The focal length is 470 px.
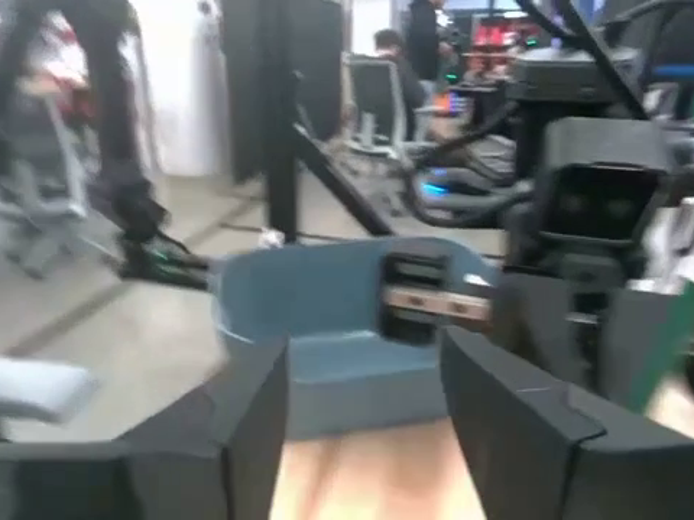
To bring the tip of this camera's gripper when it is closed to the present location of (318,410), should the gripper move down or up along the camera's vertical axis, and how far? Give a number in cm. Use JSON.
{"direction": "down", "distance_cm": 11.0}

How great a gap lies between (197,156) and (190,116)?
0.364 meters

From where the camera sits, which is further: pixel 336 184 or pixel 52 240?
pixel 52 240

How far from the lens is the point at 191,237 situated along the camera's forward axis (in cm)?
310.7

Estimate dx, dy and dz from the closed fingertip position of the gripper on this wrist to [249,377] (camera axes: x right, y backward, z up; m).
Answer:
(-0.020, 0.034, 0.000)

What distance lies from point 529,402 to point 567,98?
220mm

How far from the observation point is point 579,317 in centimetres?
21.8

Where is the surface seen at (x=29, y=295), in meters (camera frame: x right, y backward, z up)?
(-1.728, -2.438, -0.193)

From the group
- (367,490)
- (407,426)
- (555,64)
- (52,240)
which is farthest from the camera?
(52,240)

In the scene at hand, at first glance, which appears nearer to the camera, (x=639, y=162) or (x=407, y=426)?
(x=639, y=162)

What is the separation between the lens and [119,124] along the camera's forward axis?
63.0 centimetres

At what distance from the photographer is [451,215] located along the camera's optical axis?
0.881 metres

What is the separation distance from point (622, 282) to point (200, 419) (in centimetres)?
21.1

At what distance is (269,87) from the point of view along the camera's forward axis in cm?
52.8

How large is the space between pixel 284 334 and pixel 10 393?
418mm

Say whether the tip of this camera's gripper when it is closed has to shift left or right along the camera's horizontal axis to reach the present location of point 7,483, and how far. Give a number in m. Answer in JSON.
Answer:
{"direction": "left", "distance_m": 0.030}

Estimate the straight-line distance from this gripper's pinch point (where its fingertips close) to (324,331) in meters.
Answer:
0.452

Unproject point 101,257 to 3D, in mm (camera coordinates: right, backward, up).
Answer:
(-1568, -2903, 14)

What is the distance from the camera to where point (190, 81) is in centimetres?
401.1

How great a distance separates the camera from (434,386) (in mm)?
417

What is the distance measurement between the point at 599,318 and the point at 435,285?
0.240 feet

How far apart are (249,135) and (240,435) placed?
405.8 centimetres

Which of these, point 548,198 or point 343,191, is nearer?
point 548,198

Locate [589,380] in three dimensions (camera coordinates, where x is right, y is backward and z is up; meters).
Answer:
(0.092, -0.183, -0.046)

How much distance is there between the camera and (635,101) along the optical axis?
0.244 meters

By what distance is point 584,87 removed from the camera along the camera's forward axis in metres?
0.240

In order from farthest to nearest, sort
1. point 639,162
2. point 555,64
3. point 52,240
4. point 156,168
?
1. point 156,168
2. point 52,240
3. point 555,64
4. point 639,162
